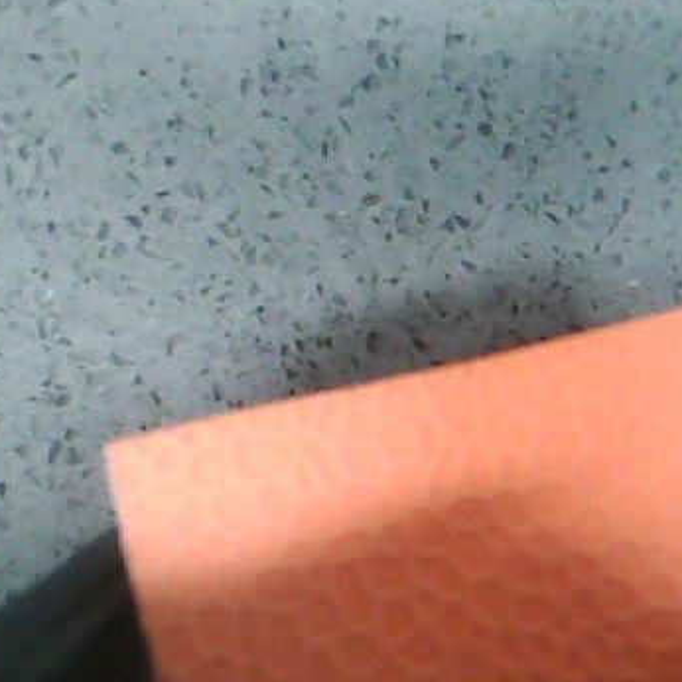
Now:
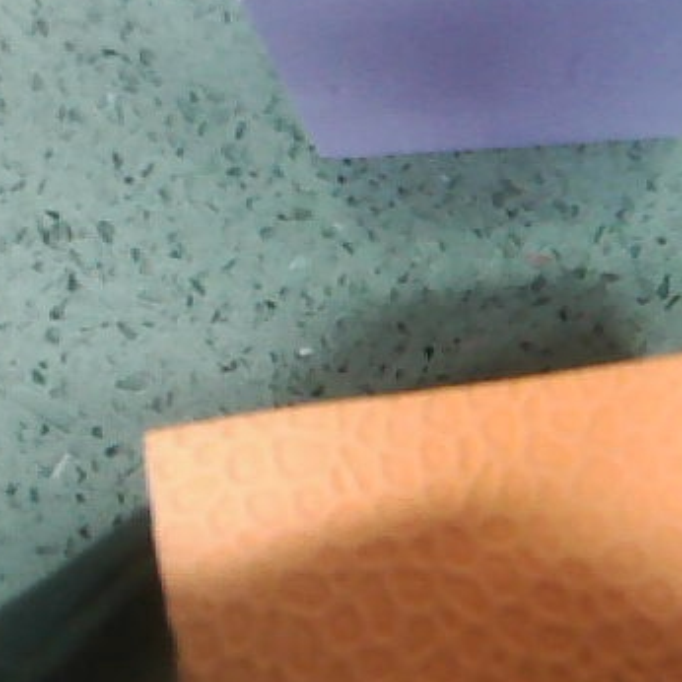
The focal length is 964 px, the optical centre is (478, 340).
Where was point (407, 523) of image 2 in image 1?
moved
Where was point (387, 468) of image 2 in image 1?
moved
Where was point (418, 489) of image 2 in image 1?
moved
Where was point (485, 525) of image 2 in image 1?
moved
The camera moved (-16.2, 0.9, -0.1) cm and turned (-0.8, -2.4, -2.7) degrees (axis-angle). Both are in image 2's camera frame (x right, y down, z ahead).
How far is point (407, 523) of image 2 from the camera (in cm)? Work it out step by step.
Match in image 1: it moved, so can't triangulate
Estimated depth ≈ 8.8 cm
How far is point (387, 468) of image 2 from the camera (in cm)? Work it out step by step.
Match in image 1: it moved, so can't triangulate
Estimated depth ≈ 8.9 cm
